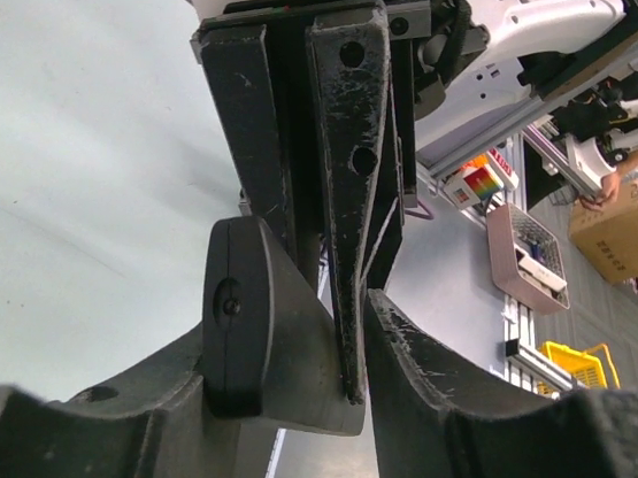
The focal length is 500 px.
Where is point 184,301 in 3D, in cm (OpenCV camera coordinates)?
(-14.3, 6.7, 52.5)

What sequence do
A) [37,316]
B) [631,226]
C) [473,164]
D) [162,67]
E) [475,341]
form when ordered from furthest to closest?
[631,226] → [473,164] → [475,341] → [162,67] → [37,316]

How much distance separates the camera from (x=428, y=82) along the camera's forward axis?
27.3cm

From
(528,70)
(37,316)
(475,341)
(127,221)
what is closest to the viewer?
(37,316)

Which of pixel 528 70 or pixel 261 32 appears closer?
pixel 261 32

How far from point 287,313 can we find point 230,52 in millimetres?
85

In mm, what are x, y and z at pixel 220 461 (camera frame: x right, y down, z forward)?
(-18, 40, 89)

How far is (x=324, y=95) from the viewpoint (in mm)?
146

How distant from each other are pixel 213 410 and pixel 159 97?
23.49 inches

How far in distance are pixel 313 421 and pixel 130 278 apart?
419mm

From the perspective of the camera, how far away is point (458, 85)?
1.612ft

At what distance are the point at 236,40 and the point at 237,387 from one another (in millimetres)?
101

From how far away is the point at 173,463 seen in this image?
0.061 meters

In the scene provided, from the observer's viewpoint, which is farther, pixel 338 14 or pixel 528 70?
pixel 528 70

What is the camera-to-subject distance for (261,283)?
9.4 centimetres

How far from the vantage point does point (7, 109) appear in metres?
0.491

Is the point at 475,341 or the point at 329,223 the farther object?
the point at 475,341

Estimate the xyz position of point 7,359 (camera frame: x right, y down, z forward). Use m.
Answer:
(-0.260, 0.100, 0.407)

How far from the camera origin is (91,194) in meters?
0.510

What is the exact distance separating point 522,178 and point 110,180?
918 millimetres

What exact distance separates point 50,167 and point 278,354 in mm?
489

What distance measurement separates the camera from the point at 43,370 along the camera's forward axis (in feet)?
1.378

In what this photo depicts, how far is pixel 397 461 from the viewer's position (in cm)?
8.4
